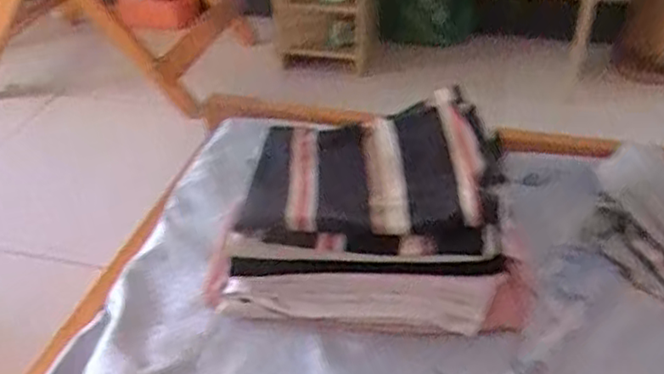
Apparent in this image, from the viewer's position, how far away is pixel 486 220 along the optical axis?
0.650m

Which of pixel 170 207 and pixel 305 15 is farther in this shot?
pixel 305 15

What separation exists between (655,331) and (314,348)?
34.5 cm

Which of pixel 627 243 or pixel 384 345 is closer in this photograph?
pixel 384 345

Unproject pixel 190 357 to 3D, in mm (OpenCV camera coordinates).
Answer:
(-145, 175, 698)

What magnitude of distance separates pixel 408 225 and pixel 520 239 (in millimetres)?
182

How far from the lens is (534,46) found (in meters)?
2.239

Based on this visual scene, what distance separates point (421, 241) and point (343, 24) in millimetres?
1672

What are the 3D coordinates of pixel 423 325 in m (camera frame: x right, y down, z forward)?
(0.093, 0.141, 0.691)

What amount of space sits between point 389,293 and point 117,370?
29.1 cm

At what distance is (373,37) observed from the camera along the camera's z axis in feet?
6.957

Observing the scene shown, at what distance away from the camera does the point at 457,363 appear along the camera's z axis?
0.669 meters

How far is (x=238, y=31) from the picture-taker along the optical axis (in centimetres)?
216.1

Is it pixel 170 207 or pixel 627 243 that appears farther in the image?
pixel 170 207

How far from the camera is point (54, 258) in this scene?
151.3cm

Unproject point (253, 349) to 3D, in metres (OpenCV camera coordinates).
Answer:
(-0.081, 0.167, 0.698)

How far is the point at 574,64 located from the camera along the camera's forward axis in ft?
6.029

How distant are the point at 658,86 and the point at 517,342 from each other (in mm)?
1419

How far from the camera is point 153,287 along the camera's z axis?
2.591 ft

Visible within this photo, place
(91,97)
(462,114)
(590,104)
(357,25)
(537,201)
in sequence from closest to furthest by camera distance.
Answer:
1. (462,114)
2. (537,201)
3. (590,104)
4. (357,25)
5. (91,97)

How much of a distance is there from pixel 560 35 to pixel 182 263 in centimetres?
177.4

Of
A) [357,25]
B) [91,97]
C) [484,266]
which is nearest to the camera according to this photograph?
[484,266]

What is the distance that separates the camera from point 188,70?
2.143 m
